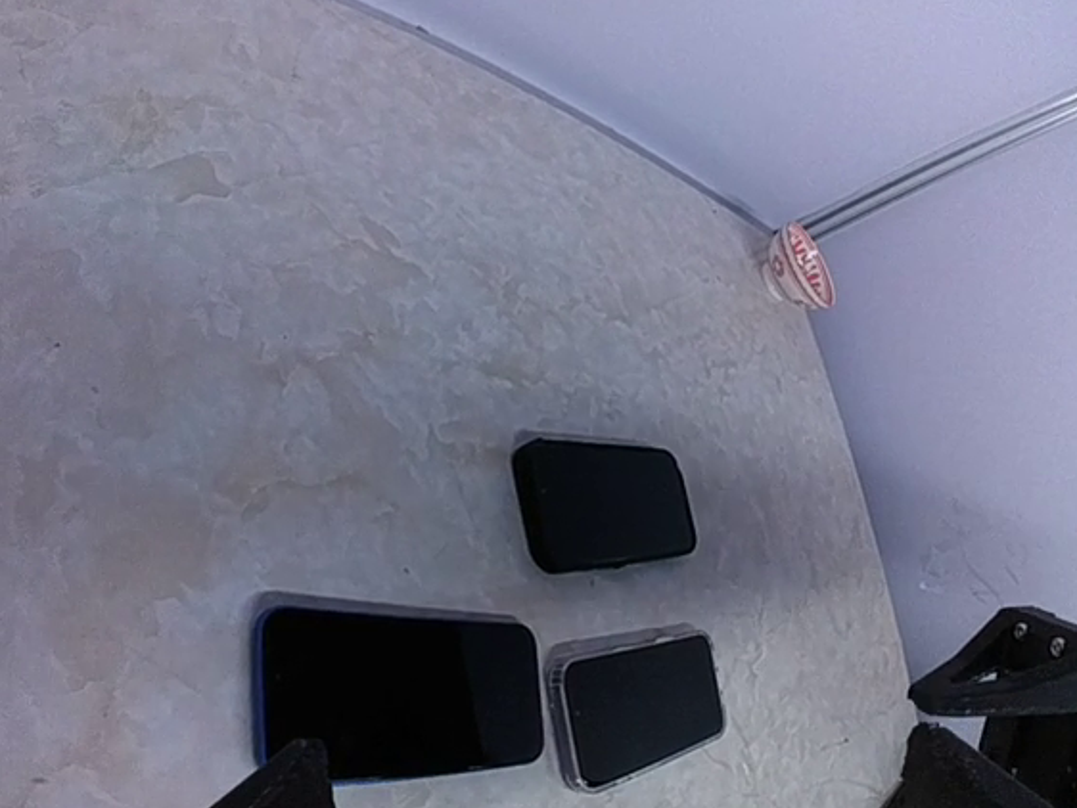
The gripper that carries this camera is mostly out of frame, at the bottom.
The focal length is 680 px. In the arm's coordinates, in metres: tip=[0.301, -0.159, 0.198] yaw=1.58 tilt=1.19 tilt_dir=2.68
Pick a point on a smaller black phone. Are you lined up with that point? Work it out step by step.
Smaller black phone: pixel (635, 707)
Going straight down, the gripper lands at: (230, 761)
Error right in the picture ≈ 0.221 m
Error up in the picture ≈ 0.051 m
Picture right, in the arm's axes = (cos(yaw), sin(yaw)) = (cos(1.58), sin(1.58)) = (-0.009, 1.000)
Picture up, in the arm's axes = (-sin(yaw), cos(yaw)) = (-1.000, -0.009)
Move = error right × picture right + error up × picture up = 0.221 × (-0.009, 1.000) + 0.051 × (-1.000, -0.009) = (-0.053, 0.221) m
New position = tip + move = (0.301, -0.159) + (-0.053, 0.221) = (0.248, 0.062) m
Distance to move = √((-0.053)² + 0.221²) = 0.227 m
Lined up (within 0.02 m)? 0.227 ≥ 0.02, so no
